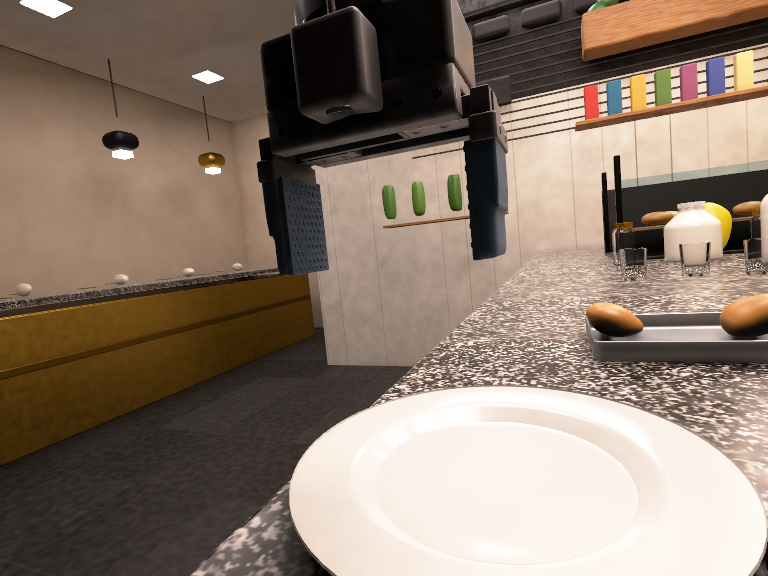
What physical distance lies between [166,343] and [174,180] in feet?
9.983

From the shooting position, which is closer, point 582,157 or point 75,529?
point 75,529

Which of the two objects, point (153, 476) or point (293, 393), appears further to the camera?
point (293, 393)

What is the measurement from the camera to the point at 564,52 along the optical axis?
3240 millimetres

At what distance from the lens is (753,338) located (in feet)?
1.689

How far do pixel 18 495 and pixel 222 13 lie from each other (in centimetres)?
410.5

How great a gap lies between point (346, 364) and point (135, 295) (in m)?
2.085

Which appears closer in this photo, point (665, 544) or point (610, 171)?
point (665, 544)

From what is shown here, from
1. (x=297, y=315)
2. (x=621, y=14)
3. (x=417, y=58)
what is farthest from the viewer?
(x=297, y=315)

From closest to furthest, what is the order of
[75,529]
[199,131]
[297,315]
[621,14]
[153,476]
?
[75,529] < [153,476] < [621,14] < [297,315] < [199,131]

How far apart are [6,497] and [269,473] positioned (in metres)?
1.451

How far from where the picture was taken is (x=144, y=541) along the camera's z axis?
179.7cm

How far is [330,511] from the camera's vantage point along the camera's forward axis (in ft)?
0.752

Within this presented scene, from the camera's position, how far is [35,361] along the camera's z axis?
2887mm

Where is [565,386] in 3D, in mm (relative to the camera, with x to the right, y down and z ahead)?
(184, 100, 425)

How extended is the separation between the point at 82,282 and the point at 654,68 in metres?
5.791

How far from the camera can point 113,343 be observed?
338.4cm

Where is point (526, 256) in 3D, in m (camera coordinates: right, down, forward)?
(1.198, -0.265, 3.526)

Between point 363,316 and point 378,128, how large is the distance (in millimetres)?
4015

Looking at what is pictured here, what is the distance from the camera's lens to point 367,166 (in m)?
3.974

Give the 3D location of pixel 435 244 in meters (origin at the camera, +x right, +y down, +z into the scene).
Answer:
(0.468, -0.396, 3.813)

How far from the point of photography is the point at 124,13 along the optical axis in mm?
3806

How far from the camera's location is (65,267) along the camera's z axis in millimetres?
4541
